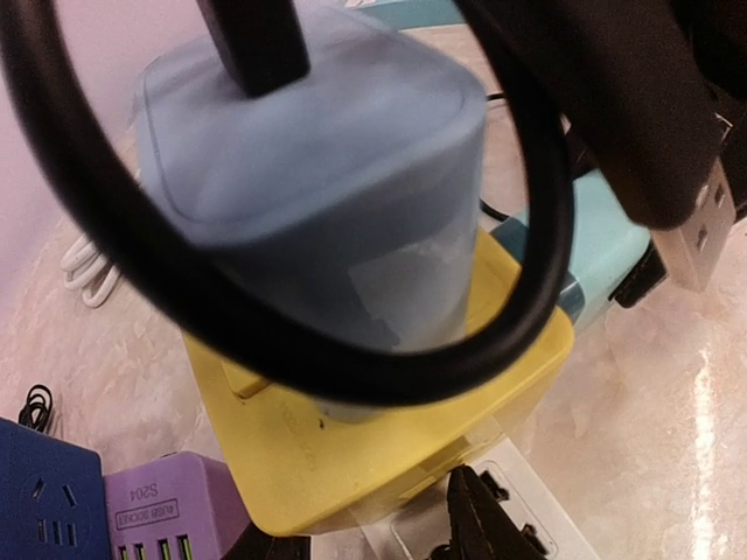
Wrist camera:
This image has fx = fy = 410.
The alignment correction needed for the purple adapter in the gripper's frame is 69 millimetres to the left and 32 millimetres down.
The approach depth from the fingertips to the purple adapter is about 7 millimetres.
